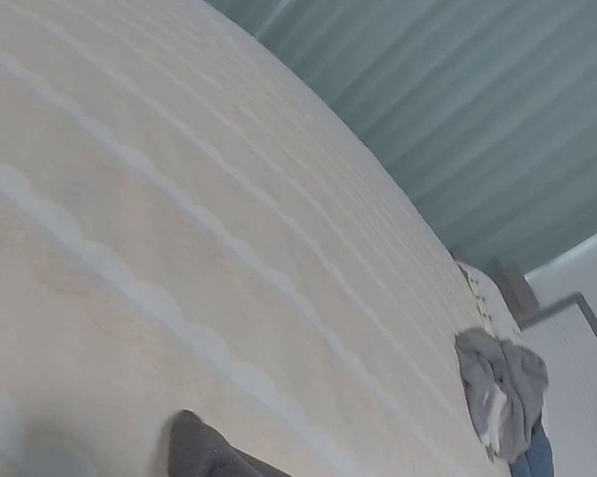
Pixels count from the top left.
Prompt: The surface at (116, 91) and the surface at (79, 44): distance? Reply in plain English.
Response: My estimate is 0.073 m.

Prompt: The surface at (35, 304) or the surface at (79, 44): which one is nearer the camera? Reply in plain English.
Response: I'd say the surface at (35, 304).

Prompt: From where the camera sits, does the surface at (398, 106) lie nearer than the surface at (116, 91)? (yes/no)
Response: no

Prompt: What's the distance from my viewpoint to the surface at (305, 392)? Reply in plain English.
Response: About 0.167 m from the camera.

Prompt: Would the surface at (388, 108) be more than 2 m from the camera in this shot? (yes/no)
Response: no

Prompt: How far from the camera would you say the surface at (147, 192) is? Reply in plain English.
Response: Looks like 0.165 m.

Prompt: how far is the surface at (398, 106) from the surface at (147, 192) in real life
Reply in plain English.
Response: About 1.452 m apart.

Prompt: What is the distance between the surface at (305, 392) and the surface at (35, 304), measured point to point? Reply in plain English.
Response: ~0.141 m

